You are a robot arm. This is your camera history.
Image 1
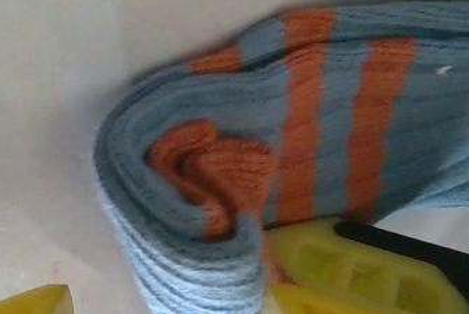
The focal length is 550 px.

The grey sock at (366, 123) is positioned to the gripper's right.
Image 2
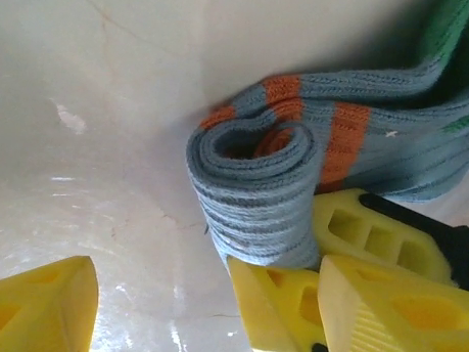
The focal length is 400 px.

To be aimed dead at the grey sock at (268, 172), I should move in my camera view up.
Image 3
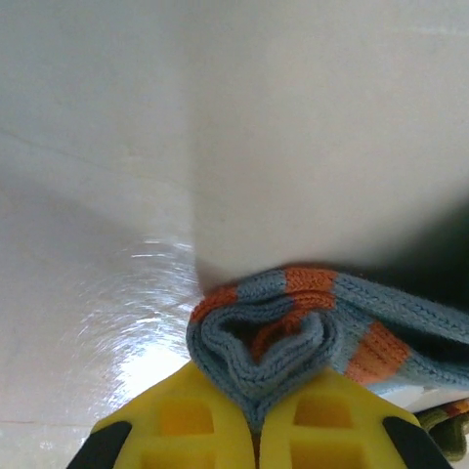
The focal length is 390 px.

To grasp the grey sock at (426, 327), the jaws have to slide right.
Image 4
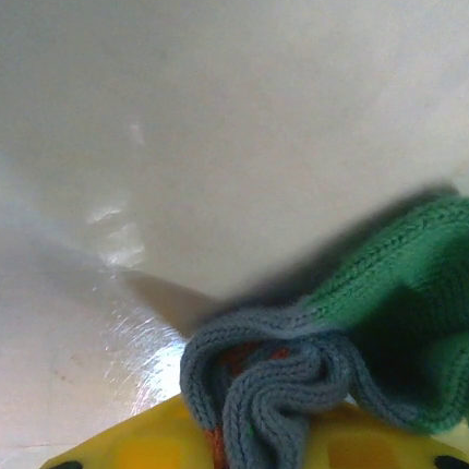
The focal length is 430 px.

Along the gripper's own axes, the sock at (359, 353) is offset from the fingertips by 0.6 inches to the right, 1.1 inches up and 0.5 inches back.
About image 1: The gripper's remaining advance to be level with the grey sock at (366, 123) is 1.7 inches.
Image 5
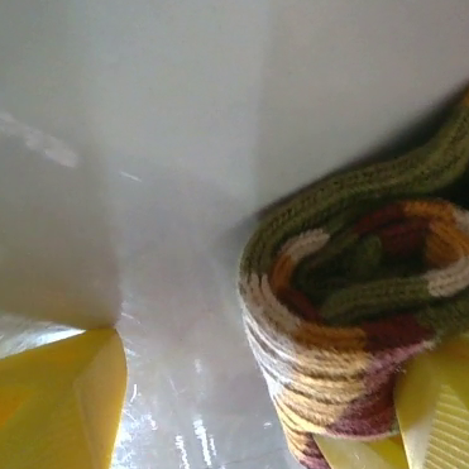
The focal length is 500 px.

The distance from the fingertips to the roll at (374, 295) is 1.3 inches.
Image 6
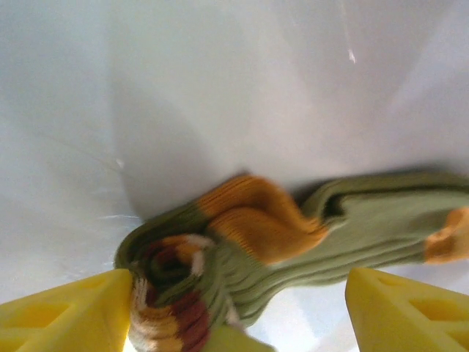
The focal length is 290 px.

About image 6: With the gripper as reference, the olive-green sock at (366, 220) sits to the right.
